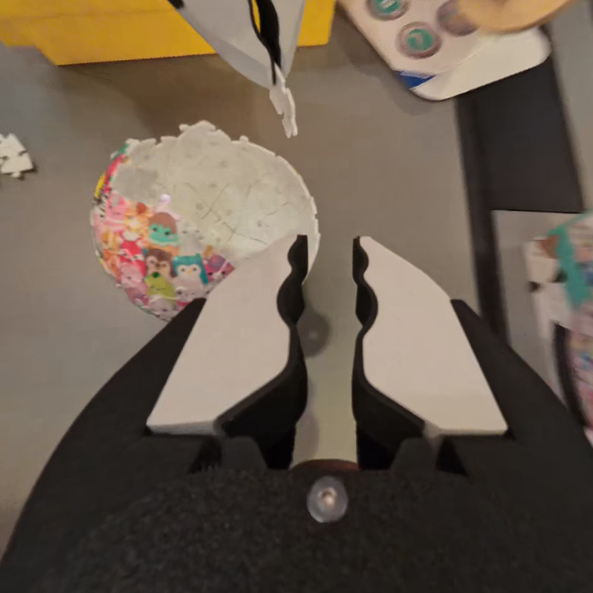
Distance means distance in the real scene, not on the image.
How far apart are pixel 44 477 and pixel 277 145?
29.8cm

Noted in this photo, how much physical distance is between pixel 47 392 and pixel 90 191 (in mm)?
162

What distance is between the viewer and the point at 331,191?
29.4cm

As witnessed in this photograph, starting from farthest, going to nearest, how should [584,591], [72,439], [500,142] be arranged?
[500,142]
[72,439]
[584,591]

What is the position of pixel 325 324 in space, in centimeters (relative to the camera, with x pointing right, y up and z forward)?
(2.5, -2.1, 27.2)

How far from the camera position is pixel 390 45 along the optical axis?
318 millimetres

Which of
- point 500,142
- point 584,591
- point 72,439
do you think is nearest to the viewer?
point 584,591

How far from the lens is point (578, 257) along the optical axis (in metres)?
0.217

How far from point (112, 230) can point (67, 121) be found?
0.230m

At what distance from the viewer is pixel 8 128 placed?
0.315 metres

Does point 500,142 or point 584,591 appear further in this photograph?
point 500,142

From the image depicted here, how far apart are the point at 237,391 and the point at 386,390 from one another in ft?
0.100

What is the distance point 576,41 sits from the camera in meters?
0.320

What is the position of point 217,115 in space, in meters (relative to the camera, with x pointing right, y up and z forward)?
(-0.073, 0.173, 0.313)

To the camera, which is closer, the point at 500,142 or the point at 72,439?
the point at 72,439

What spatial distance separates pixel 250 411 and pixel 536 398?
5.7 cm

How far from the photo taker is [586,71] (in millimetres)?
312

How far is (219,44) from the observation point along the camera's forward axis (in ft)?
0.446

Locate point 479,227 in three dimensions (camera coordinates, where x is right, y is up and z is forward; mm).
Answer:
(167, 63, 283)

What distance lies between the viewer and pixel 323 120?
0.309m

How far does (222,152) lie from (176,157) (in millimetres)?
31

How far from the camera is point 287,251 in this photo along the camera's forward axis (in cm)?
11.2
